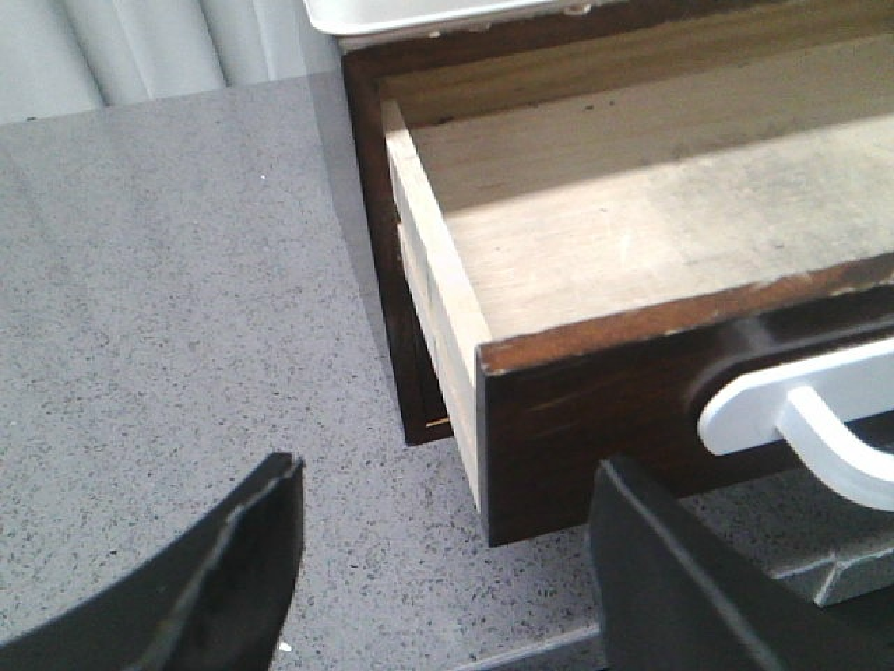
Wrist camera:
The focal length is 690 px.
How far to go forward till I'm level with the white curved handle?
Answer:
Roughly 4.9 cm.
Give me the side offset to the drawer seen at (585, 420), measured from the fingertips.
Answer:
Estimate: 3.5 cm right.
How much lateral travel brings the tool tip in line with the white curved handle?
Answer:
8.9 cm right, more or less.
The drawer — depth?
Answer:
Approximately 17.0 cm.
